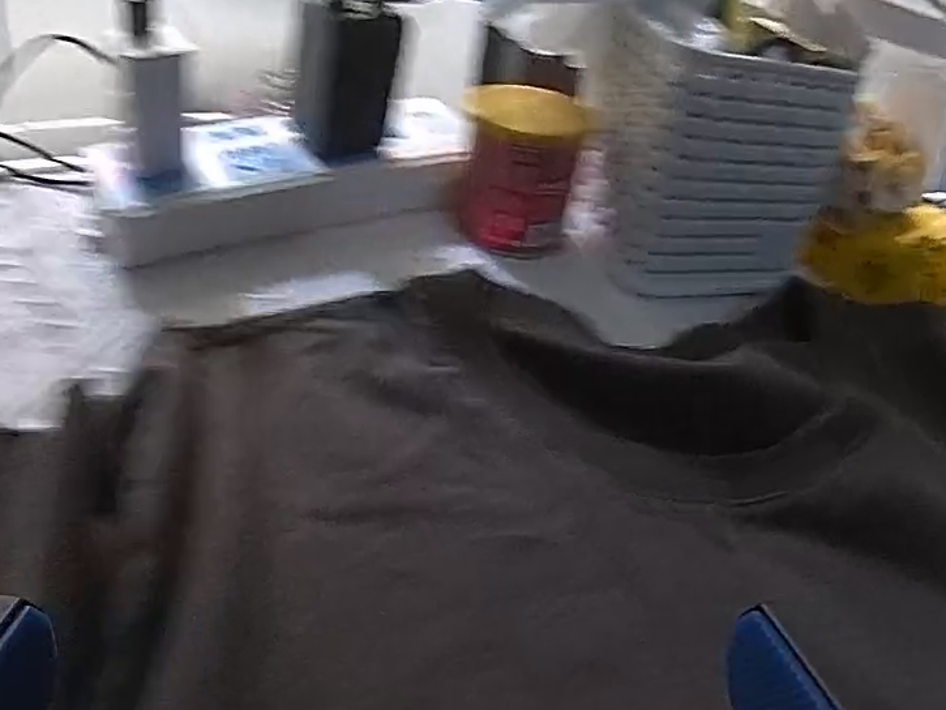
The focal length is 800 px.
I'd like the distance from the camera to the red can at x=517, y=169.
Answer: The red can at x=517, y=169 sits about 32.0 cm away.
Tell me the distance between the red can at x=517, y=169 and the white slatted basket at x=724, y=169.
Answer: Around 8.5 cm, point to point.
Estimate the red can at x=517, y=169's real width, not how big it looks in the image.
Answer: Roughly 4.6 cm.
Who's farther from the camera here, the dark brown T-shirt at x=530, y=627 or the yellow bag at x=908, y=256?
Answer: Looks like the yellow bag.
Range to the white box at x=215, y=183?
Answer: 31.9 cm from the camera.
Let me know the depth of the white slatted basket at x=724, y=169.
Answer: Approximately 29.3 cm.
